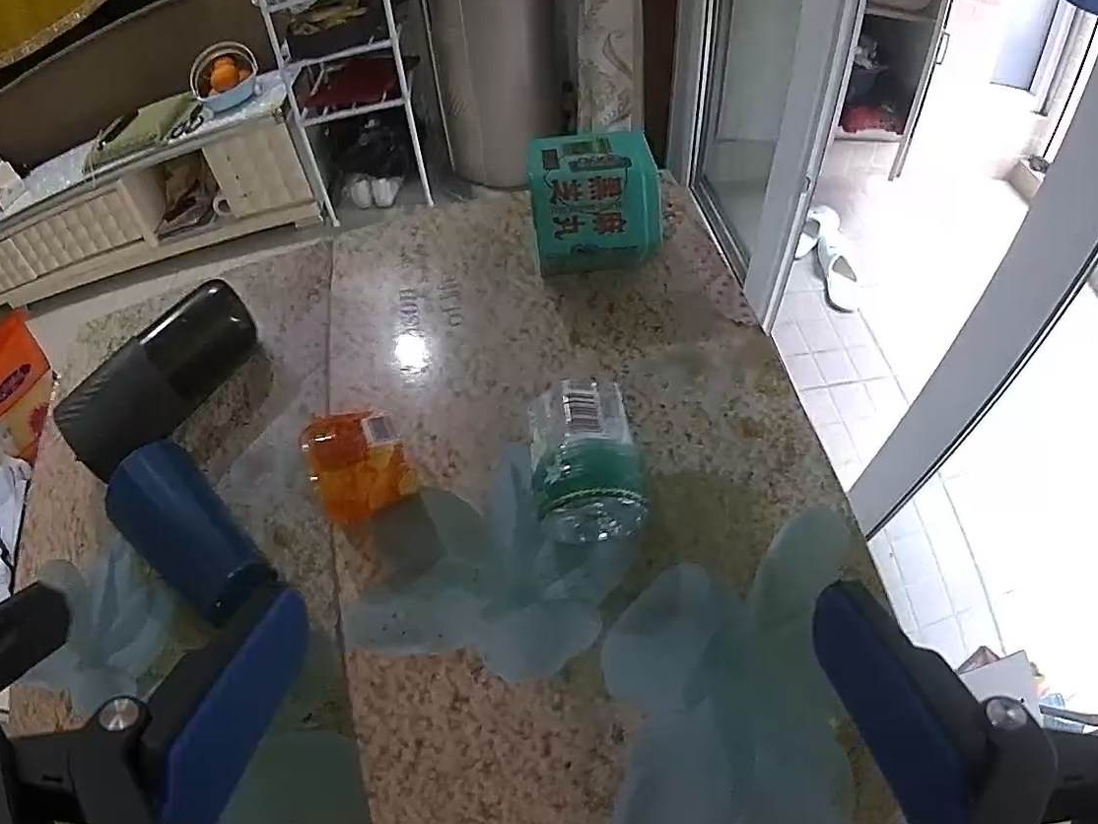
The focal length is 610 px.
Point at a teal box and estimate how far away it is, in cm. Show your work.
Position in the image: (593, 184)
Endpoints: (532, 208), (660, 193)
Span in pixels = sqrt((660 - 532)^2 + (208 - 193)^2) = 129 px
Real span ≈ 9.1 cm
Distance from the camera = focal length * real span / span in pixels = 610 * 9.1 / 129 = 43.0 cm
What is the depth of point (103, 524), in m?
0.368
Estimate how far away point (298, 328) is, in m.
0.462
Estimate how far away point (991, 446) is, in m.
1.209
